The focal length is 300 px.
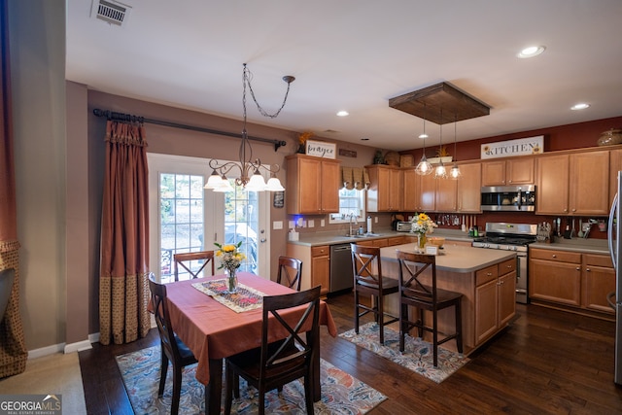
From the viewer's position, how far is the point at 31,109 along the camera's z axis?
2080 millimetres

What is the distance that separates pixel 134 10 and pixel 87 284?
271 cm

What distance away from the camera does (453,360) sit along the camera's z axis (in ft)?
9.46

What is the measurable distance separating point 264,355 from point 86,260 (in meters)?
2.49

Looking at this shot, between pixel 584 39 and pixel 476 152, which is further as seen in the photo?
pixel 476 152

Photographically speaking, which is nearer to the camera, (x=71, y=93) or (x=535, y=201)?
(x=71, y=93)

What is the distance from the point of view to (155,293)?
2.02 meters

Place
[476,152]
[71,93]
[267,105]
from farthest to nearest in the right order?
[476,152] > [267,105] > [71,93]

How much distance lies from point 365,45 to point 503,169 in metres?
4.06

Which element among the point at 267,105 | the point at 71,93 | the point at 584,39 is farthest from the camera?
the point at 267,105

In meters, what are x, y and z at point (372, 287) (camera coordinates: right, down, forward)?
(0.68, 0.87, 3.28)

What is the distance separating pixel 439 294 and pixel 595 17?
2.39 metres

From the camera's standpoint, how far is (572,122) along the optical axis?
450 centimetres

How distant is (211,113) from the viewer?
159 inches

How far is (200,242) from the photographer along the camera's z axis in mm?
3980

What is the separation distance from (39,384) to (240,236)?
2.50 meters

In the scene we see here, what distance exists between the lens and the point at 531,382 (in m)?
2.52

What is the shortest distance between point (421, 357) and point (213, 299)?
2.09 m

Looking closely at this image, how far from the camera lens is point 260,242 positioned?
15.2ft

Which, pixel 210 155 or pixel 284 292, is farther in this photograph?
pixel 210 155

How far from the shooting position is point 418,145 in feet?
20.5

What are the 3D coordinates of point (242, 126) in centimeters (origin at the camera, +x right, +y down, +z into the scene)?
(-99, -117, 432)

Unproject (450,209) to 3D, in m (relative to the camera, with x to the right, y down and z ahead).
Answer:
(2.72, 0.04, 5.82)
